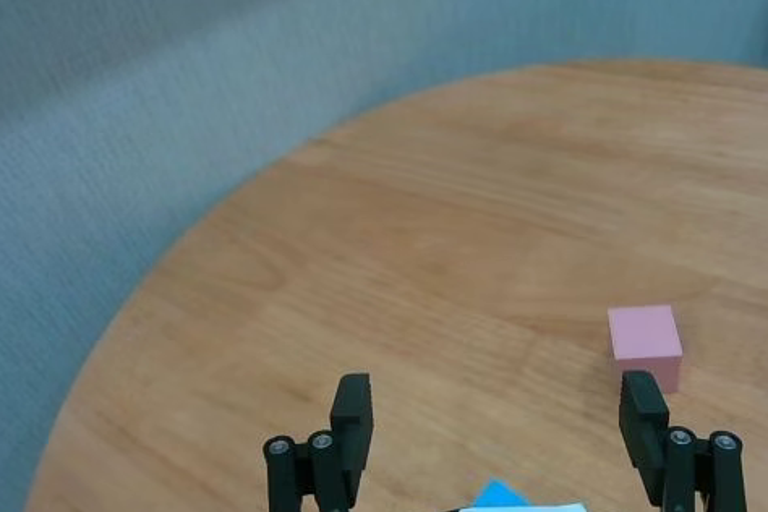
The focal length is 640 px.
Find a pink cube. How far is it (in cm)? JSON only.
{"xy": [645, 339], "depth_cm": 29.6}
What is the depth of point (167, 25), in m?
0.423
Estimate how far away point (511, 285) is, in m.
0.376
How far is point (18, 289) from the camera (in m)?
0.421
